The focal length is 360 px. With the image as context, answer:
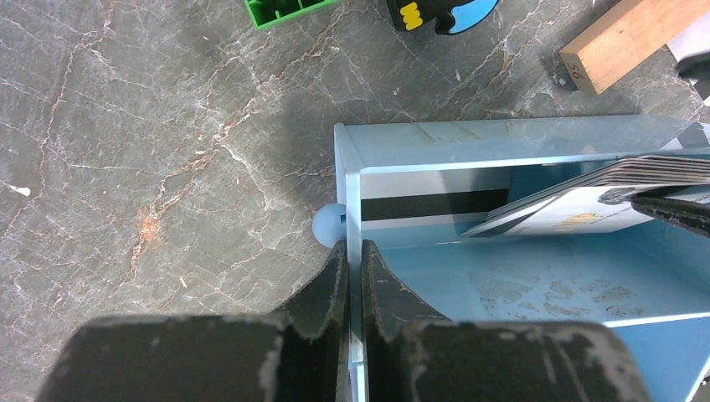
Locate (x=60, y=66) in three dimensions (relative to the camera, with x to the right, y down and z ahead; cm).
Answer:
(-12.5, -5.6, 14.9)

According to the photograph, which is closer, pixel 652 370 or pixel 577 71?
pixel 577 71

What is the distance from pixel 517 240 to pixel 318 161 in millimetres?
117

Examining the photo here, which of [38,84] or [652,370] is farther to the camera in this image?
[652,370]

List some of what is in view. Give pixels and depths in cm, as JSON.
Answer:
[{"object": "wooden block", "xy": [628, 38], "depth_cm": 15.6}]

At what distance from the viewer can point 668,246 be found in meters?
0.172

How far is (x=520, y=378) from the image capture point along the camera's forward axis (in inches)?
1.18

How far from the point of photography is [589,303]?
0.513 ft

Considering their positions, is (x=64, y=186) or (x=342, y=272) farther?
(x=64, y=186)

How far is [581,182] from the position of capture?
4.93 inches

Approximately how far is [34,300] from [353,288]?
20.0 cm

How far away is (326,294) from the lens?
0.090 metres

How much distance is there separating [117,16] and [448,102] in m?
0.146

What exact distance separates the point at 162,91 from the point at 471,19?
13.4 centimetres

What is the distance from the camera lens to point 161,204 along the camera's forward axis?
181 mm

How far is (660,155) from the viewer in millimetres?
120

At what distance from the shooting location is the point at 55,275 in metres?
0.191

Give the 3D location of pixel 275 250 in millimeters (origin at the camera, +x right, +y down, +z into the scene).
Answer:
(-47, 27, 200)
